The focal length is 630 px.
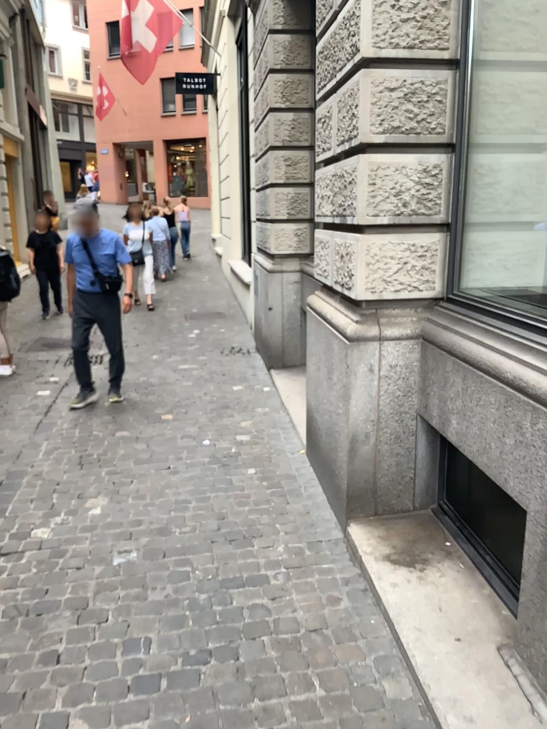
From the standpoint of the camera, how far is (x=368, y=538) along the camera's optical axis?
107 inches

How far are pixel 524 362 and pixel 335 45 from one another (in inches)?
75.0

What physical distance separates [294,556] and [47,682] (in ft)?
3.66

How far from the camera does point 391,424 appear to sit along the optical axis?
110 inches

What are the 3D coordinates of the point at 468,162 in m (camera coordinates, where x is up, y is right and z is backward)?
(0.86, 0.83, -2.67)

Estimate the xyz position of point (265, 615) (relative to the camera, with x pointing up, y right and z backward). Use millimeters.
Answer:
(-925, -29, -2337)

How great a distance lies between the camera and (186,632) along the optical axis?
2242 millimetres

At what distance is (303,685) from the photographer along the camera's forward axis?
1.97 m

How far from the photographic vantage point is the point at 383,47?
2.51 m

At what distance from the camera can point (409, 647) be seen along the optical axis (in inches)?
80.8

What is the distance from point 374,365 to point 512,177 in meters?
1.01

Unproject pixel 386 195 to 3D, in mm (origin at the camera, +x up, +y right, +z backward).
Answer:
(695, 461, -2583)

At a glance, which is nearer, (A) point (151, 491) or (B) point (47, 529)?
(B) point (47, 529)

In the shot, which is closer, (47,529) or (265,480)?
(47,529)

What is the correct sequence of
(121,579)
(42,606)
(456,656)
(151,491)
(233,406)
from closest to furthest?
(456,656) → (42,606) → (121,579) → (151,491) → (233,406)

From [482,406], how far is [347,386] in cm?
80

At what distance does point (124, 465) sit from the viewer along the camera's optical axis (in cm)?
382

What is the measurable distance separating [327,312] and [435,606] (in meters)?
1.45

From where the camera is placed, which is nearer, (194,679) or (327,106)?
(194,679)

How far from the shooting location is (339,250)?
302 cm

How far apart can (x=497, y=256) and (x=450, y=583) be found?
1.40 meters

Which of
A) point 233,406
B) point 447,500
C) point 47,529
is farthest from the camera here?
point 233,406

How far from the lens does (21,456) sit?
13.1 ft
